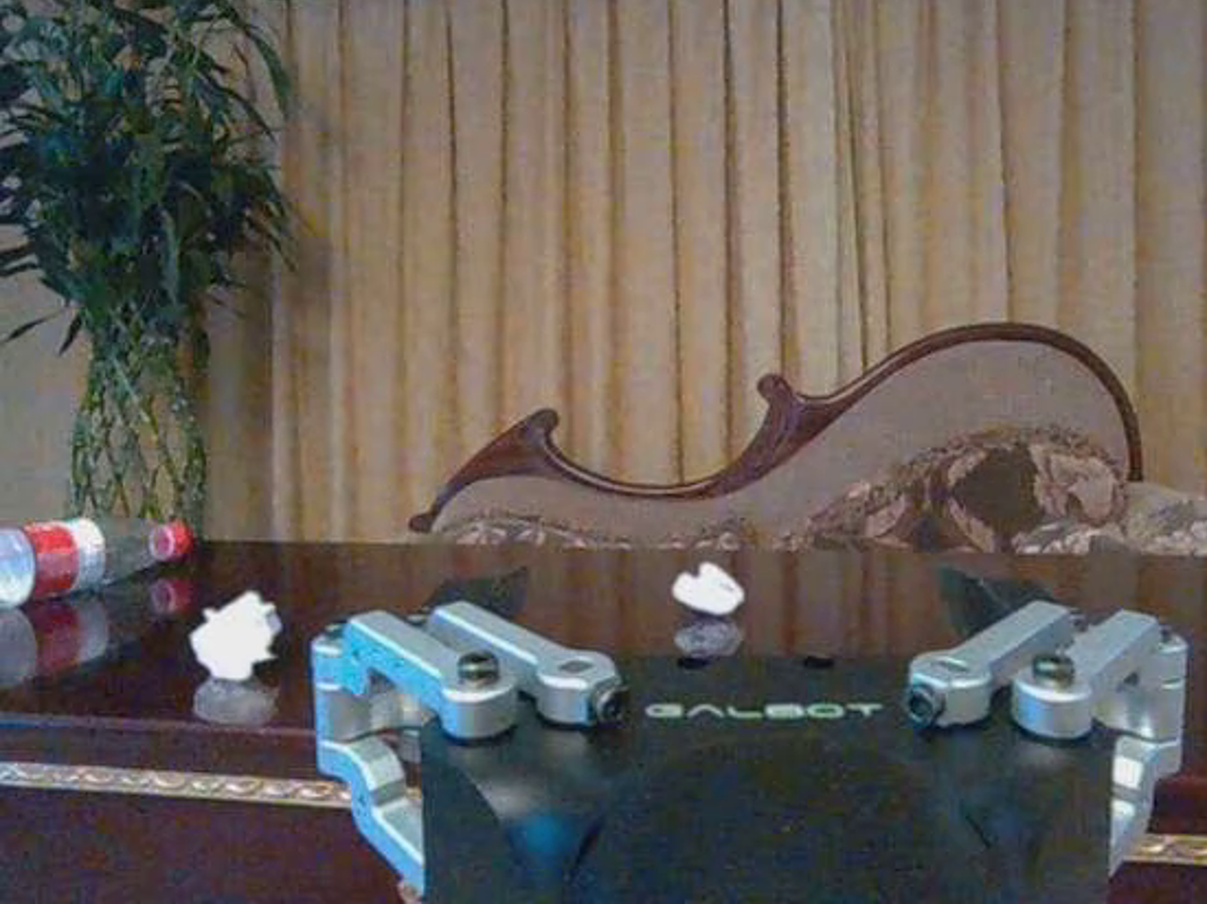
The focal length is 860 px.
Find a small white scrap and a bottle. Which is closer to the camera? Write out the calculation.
Small white scrap: pixel (709, 591), depth ≈ 62.4 cm
Bottle: pixel (51, 558), depth ≈ 69.0 cm
Depths: 62.4 < 69.0
Answer: small white scrap
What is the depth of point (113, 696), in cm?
49.1
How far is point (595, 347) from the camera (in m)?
2.60
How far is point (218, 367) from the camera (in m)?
2.78
